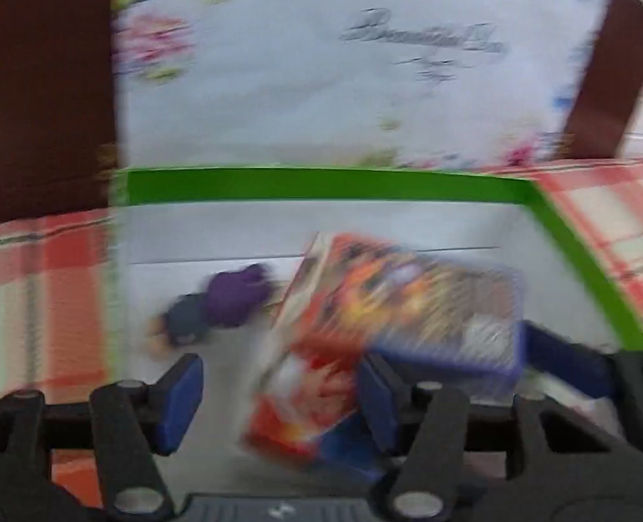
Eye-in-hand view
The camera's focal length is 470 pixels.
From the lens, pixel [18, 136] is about twenty-four centimetres away.
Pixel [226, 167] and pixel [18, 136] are fourteen centimetres apart.
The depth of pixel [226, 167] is twenty-three centimetres.
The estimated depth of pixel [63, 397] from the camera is nineteen centimetres.
